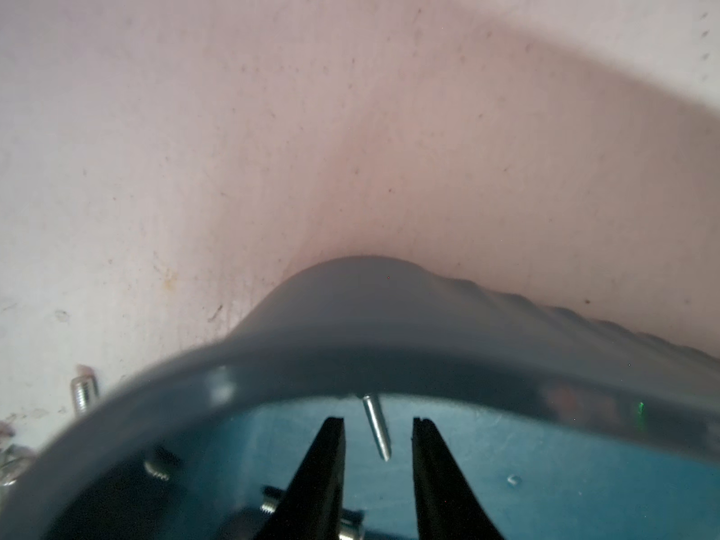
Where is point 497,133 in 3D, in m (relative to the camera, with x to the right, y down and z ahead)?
(0.039, -0.036, 0.082)

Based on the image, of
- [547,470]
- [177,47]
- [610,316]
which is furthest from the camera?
[547,470]

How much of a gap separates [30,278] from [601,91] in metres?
0.174

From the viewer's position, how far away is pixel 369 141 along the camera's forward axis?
3.29 inches

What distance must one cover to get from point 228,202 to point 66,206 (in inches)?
1.79

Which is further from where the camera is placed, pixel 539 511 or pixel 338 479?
pixel 539 511

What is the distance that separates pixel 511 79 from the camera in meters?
0.078

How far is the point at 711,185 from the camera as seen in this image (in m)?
0.085

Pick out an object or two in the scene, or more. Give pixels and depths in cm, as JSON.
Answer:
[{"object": "thin silver screw", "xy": [376, 428], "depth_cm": 11.4}]

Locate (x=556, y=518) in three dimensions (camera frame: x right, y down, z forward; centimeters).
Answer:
(8.7, 10.3, 13.0)

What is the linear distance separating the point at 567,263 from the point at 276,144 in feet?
0.313

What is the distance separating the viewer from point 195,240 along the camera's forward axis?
3.68 inches

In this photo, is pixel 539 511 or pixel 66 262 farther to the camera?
pixel 539 511

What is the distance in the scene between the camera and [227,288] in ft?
0.323

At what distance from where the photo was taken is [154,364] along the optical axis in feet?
0.354

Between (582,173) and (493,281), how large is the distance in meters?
0.039

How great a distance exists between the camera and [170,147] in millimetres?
85

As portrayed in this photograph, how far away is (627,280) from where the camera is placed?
0.313ft
